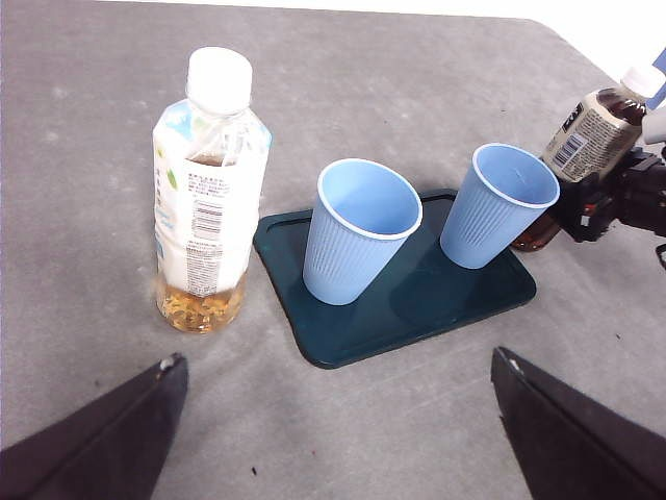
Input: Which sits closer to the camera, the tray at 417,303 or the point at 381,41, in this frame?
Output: tray at 417,303
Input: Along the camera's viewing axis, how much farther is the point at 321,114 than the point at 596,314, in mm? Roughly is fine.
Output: 88
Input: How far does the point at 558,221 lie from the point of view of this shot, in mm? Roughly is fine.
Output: 483
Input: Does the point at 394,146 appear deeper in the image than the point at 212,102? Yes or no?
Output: yes
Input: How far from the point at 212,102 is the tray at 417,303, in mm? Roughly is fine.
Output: 275
